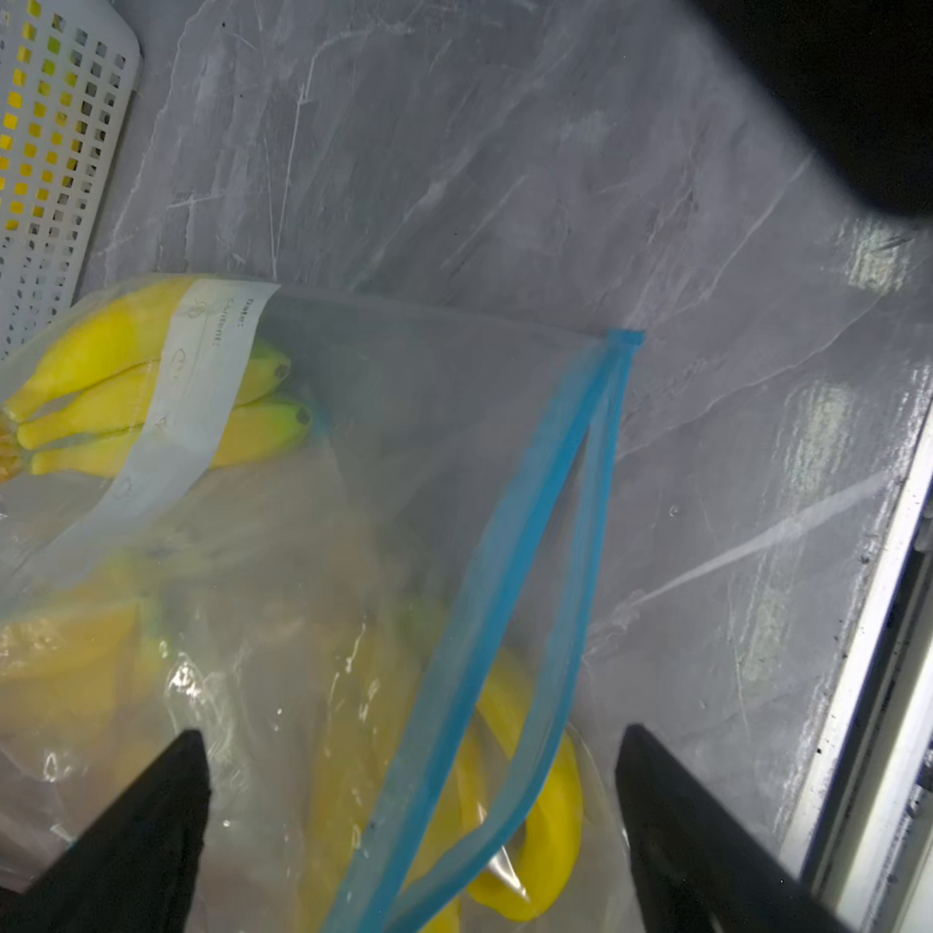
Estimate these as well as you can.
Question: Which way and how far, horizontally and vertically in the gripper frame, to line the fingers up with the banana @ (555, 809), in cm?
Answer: right: 5.8 cm and down: 13.4 cm

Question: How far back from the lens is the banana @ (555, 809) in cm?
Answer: 22.0 cm

